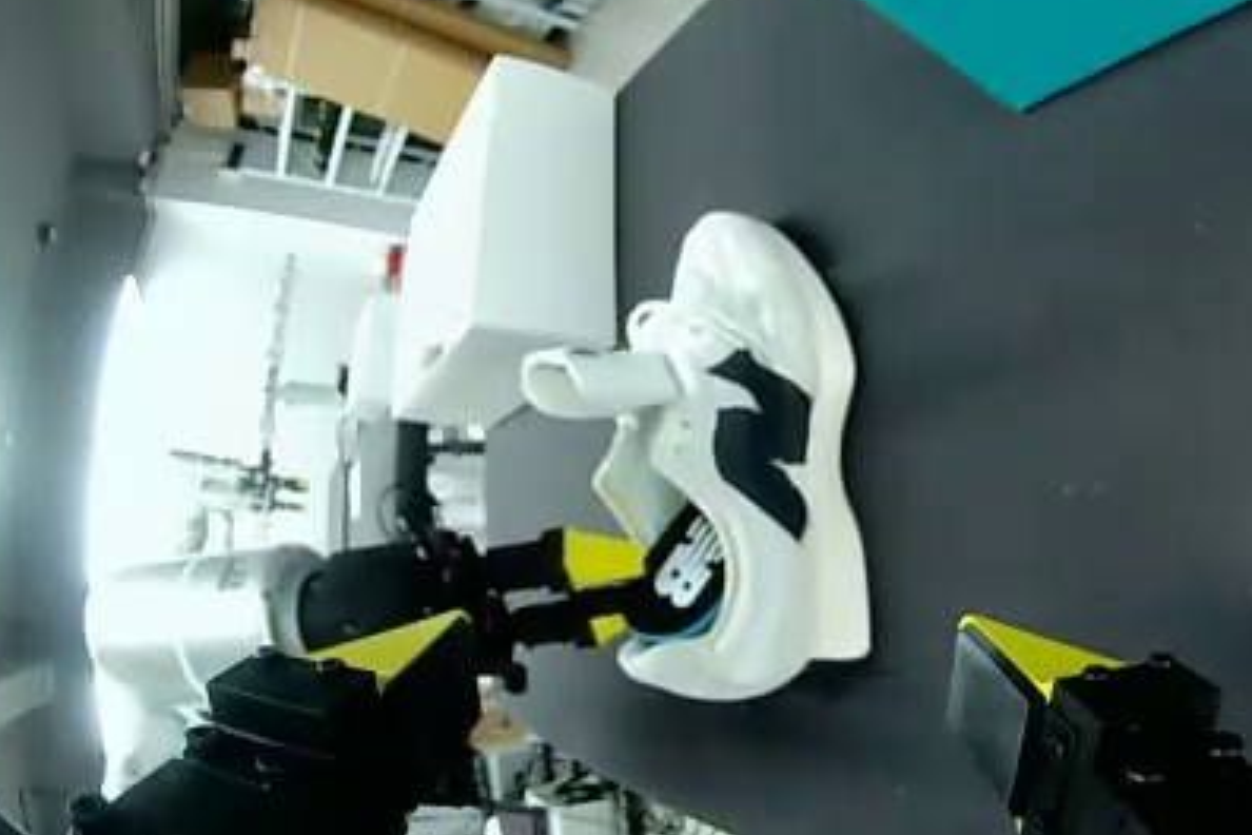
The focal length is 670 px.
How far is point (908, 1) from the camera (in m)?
0.23
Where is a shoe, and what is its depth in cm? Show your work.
Pixel: (731, 381)
Opposite edges: (603, 500), (845, 416)
Apparent size = sqrt((845 - 603)**2 + (500 - 416)**2) = 256 px
Real size ~ 14.0 cm
Distance from the camera = focal length * real size / apparent size = 670 * 14.0 / 256 = 36.6 cm
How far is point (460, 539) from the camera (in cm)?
31.5
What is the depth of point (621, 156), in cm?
65.5
